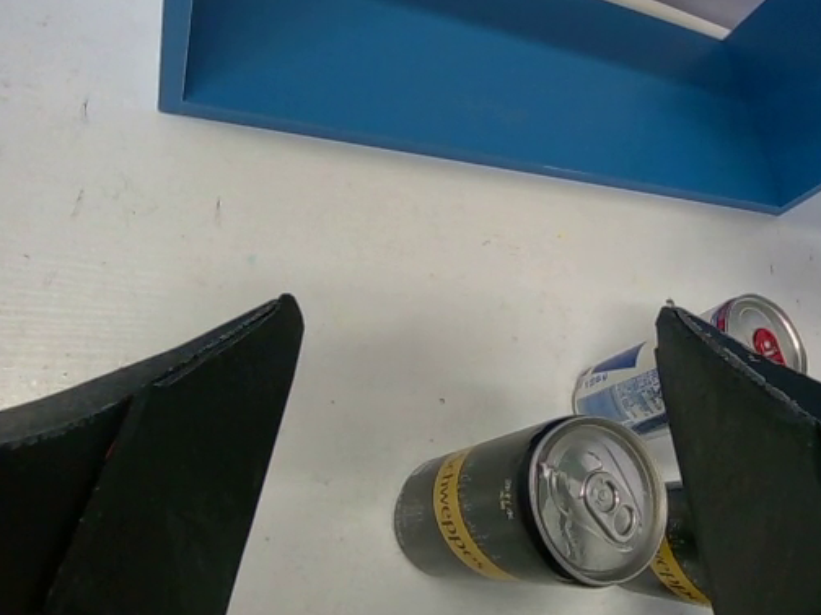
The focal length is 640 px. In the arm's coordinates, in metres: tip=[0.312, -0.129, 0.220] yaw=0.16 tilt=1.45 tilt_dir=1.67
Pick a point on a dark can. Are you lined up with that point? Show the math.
Dark can: pixel (556, 501)
Where the gripper would land if it went straight down: (287, 475)
Error right in the picture ≈ 0.062 m
Error up in the picture ≈ -0.026 m
Picture right, in the arm's axes = (cos(yaw), sin(yaw)) = (cos(0.16), sin(0.16)) = (0.987, 0.159)
Picture up, in the arm's axes = (-sin(yaw), cos(yaw)) = (-0.159, 0.987)
Move = error right · picture right + error up · picture up = 0.062 · (0.987, 0.159) + (-0.026) · (-0.159, 0.987) = (0.065, -0.016) m
New position = tip + move = (0.312, -0.129) + (0.065, -0.016) = (0.377, -0.145) m
Distance to move = √(0.065² + (-0.016)²) = 0.067 m
Lined up (within 0.02 m)? 0.067 ≥ 0.02, so no
